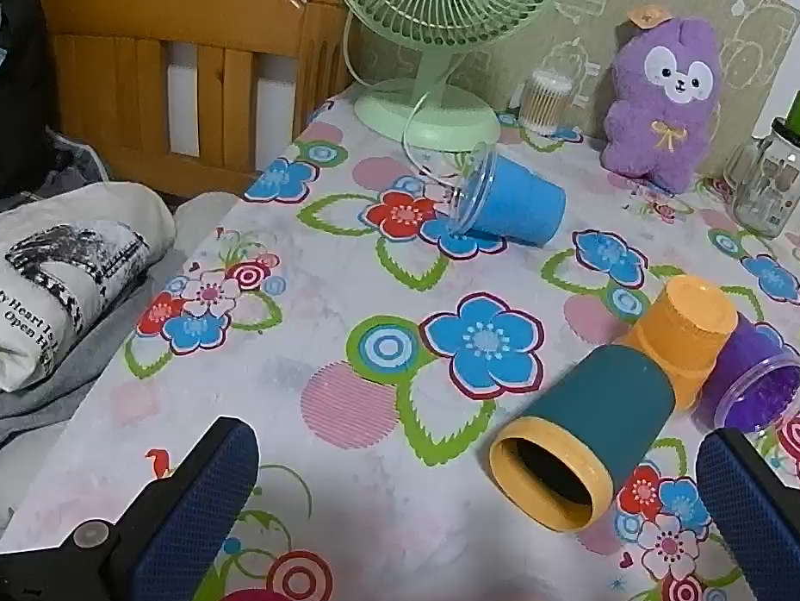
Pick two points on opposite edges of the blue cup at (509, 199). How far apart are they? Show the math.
Real size: about 6.2 cm
Endpoints: (504, 237), (515, 162)
Size in pixels = sqrt((515 - 504)^2 + (237 - 162)^2) = 76 px
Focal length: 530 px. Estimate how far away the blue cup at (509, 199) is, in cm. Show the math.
Depth = focal length * real size / size in pixels = 530 * 6.2 / 76 = 43.2 cm
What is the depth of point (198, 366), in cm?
27.9
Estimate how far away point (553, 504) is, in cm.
26.4
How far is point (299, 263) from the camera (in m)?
0.371
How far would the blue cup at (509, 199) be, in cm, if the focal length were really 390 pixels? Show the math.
Depth = focal length * real size / size in pixels = 390 * 6.2 / 76 = 31.8 cm
